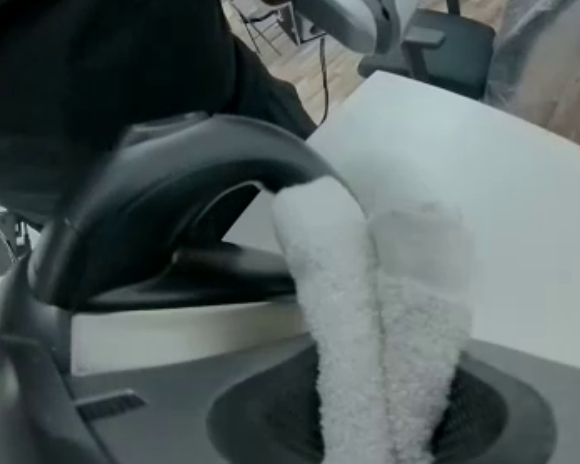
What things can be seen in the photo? A fuzzy white towel-like item, black and grey gripper parts, a white tabletop, a dark office-style chair and a wooden floor.
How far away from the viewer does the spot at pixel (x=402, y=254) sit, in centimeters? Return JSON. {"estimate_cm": 7.6}
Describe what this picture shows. A close view from a gripper camera shows a fuzzy white, towel-like item in front of a black curved gripper part, with a white tabletop and a wooden floor beyond.
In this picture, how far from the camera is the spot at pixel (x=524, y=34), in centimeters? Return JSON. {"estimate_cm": 31.5}
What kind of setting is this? Indoors, at a white table
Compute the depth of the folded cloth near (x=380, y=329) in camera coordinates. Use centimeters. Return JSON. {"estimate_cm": 7.7}
